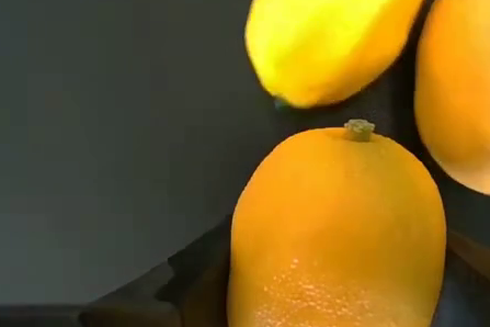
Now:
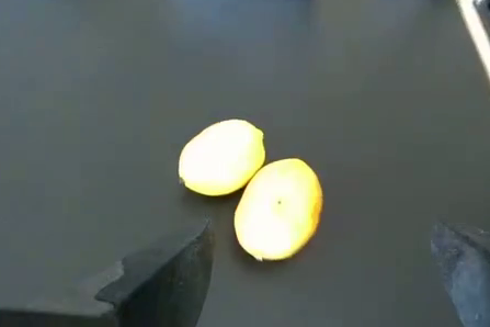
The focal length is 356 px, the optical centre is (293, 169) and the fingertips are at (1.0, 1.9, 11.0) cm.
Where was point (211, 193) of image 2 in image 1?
[343, 96]
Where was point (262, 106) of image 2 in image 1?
out of view
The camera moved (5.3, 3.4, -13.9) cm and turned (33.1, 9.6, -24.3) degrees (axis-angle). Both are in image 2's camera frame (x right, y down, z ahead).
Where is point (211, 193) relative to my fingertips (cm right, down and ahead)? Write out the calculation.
Same point in image 1: (343, 96)
Lens distortion: small
Without the rotation = (343, 96) rotated by (-33.1, -9.6, 24.3) degrees = (265, 319)
Disparity in y = 319 - 193 = 126 px
Pixels from centre = 319 - 169 = 150 px
Depth = (focal length * move down - pixels from centre * move ahead) / disparity = (356 * 3.4 - 150 * (-13.9)) / 126 = (1210.4 - (-2085)) / 126 = 3295.4 / 126 = 26.2 cm
Right of the camera = (x - centre x) * depth / focal length = (211 - 293) * 26.2 / 356 = -6.0 cm
Down from the camera = (y - centre y) * depth / focal length = (193 - 169) * 26.2 / 356 = 1.8 cm
Offset = (right, down, depth) - fingertips = (-6.0, 1.8, 26.2) - (1.0, 1.9, 11.0) = (-7.0, -0.1, 15.2) cm
Between the fingers? no
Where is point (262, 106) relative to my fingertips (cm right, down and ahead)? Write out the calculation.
Same point in image 1: out of view, so can't triangulate
Estimated depth: about 33.2 cm
Right of the camera = (x - centre x) * depth / focal length = (262 - 293) * 33.2 / 356 = -2.9 cm
Down from the camera = (y - centre y) * depth / focal length = (106 - 169) * 33.2 / 356 = -5.9 cm
Offset = (right, down, depth) - fingertips = (-2.9, -5.9, 33.2) - (1.0, 1.9, 11.0) = (-3.9, -7.8, 22.2) cm
Between the fingers? no
